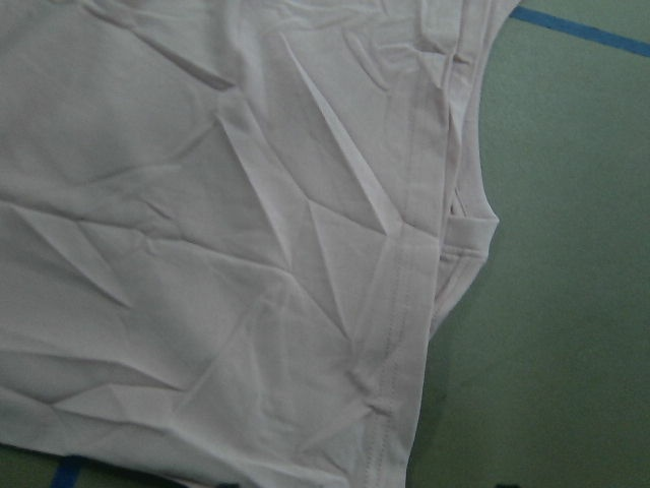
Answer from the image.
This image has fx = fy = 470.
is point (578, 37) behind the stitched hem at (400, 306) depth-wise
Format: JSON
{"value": true}

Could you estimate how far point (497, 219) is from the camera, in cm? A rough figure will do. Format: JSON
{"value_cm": 25}

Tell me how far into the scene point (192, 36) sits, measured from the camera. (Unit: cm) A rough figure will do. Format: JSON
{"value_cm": 26}

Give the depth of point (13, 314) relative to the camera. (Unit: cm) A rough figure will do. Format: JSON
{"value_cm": 22}

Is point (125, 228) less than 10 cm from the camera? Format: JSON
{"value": false}

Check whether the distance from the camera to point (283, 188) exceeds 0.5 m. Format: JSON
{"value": false}

